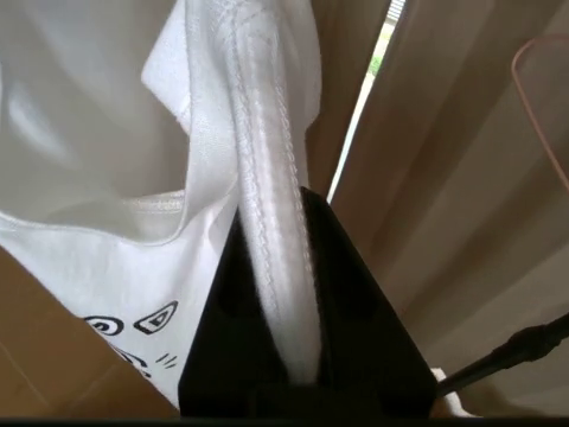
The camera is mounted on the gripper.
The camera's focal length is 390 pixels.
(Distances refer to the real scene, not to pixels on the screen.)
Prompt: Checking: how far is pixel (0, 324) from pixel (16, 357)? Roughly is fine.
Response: The Euclidean distance from pixel (0, 324) to pixel (16, 357) measures 134 millimeters.

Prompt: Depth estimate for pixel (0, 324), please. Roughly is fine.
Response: Seen from the camera, pixel (0, 324) lies at a depth of 1165 millimeters.

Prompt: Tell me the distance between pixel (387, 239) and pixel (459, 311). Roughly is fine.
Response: Measured point to point, pixel (387, 239) and pixel (459, 311) are 230 millimeters apart.

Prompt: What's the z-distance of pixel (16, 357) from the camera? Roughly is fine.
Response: By my estimate, pixel (16, 357) is 1117 millimeters from the camera.

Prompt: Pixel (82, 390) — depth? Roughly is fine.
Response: Seen from the camera, pixel (82, 390) lies at a depth of 1102 millimeters.

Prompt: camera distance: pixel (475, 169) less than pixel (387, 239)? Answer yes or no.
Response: Yes

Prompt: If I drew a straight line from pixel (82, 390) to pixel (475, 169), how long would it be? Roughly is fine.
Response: As the crow flies, pixel (82, 390) to pixel (475, 169) is 1194 millimeters.

